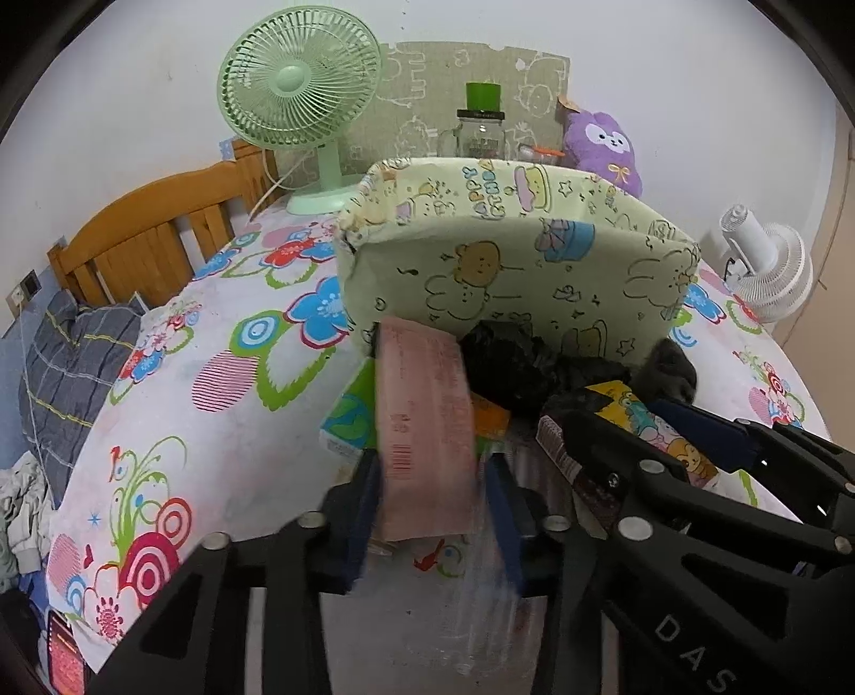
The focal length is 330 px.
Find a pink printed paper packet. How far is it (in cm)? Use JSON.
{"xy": [426, 433], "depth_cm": 12.5}
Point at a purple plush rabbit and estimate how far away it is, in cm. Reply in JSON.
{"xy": [598, 148], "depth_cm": 40.5}
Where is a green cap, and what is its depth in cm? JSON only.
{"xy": [482, 95], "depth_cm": 34.4}
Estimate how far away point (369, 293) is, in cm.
14.6
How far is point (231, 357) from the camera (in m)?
0.22
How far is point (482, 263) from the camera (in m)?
0.14
